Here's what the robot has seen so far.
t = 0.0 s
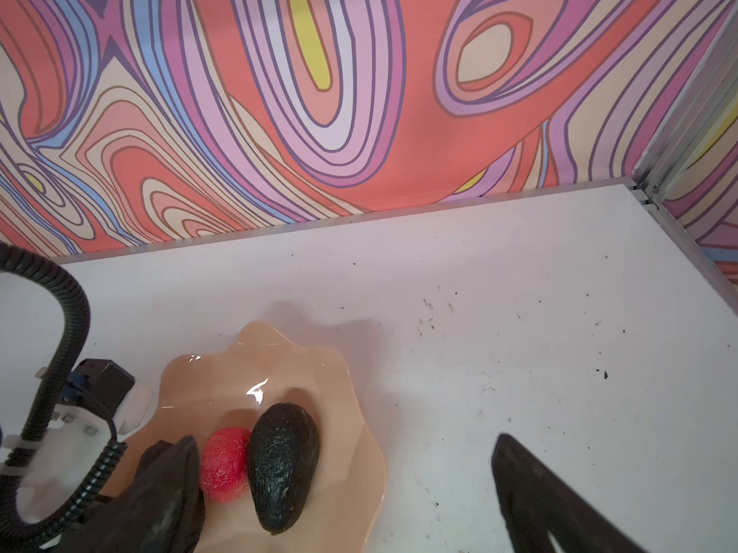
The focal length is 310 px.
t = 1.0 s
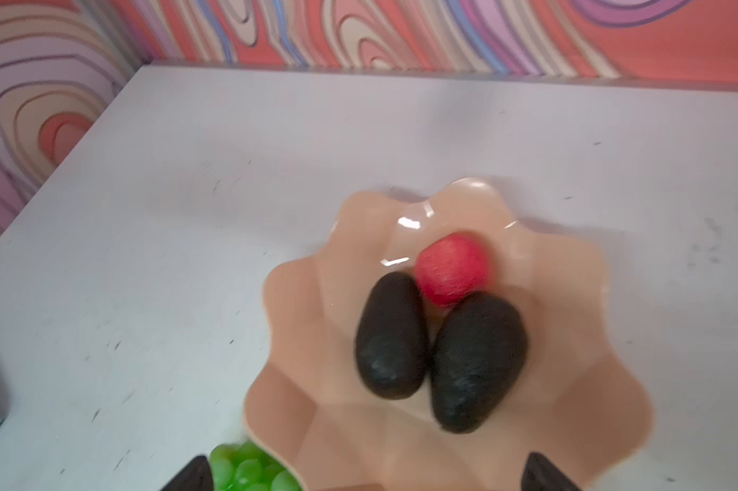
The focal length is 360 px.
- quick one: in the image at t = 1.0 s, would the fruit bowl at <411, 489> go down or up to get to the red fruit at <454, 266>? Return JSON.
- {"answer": "up"}
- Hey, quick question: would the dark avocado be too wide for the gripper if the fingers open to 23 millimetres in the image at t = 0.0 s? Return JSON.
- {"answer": true}
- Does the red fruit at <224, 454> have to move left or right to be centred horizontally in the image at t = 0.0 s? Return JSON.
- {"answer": "right"}
